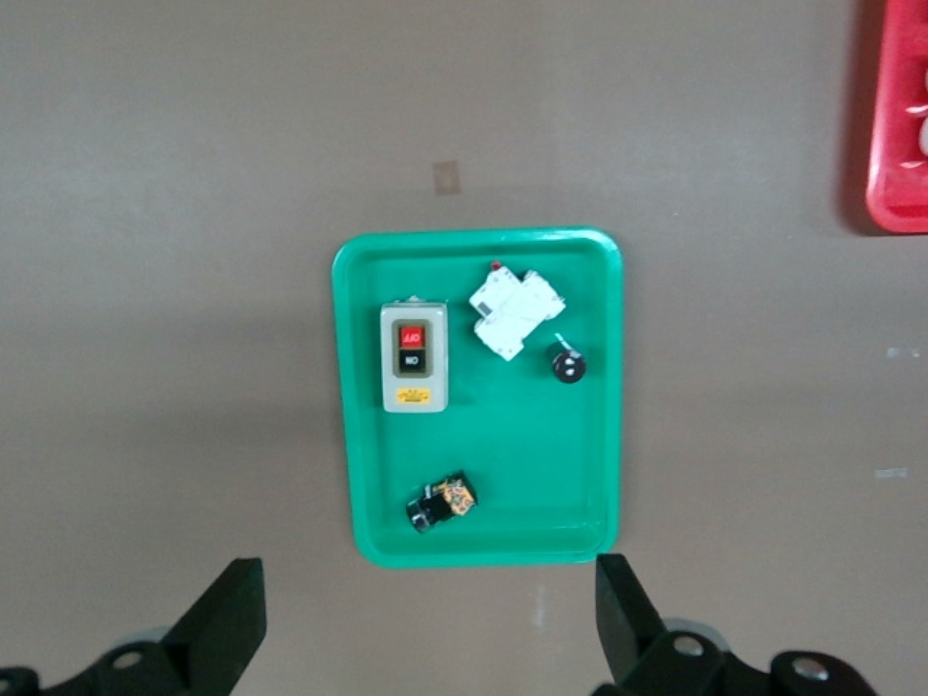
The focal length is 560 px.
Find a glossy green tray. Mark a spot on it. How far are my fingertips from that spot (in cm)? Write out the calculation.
Where the fingertips would meet: pixel (433, 566), depth ≈ 16.4 cm
Glossy green tray: pixel (532, 438), depth ≈ 56.6 cm
Ahead = object depth − fingertip depth = 56.6 − 16.4 = 40.2 cm
Right of the fingertips ≈ 7.5 cm
Down from the fingertips ≈ 2.2 cm
Total distance = √(ahead² + right² + down²) = √(40.2² + 7.5² + 2.2²) = 41.0 cm
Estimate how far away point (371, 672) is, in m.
0.623
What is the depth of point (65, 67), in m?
0.498
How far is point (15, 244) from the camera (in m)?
0.531
